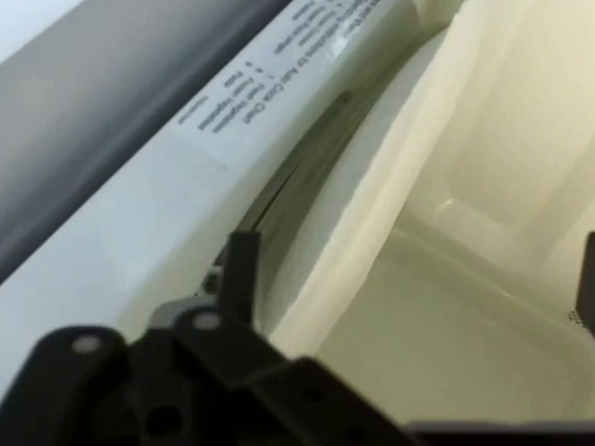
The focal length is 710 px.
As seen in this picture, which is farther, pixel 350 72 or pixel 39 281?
pixel 350 72

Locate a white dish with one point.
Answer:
(385, 189)

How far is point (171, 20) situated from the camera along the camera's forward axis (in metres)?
0.220

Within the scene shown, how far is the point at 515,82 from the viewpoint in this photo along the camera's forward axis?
1.251ft

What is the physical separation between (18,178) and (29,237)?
0.025m

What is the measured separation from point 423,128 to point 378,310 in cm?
18.5

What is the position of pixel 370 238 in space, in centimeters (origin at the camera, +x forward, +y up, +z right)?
(36.0, -0.8, 3.7)

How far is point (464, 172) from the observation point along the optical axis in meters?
0.445

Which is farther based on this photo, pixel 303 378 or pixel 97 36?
pixel 97 36

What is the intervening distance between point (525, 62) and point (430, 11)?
0.344ft

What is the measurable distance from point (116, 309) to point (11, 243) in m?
0.044

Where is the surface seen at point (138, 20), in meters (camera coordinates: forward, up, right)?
(0.204, 0.060, -0.047)

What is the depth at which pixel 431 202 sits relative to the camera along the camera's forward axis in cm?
47.7

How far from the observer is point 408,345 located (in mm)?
487

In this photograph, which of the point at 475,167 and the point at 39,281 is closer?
the point at 39,281

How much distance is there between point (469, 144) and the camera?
1.406 feet

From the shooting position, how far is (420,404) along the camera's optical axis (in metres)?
0.467

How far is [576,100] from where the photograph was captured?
0.368 metres
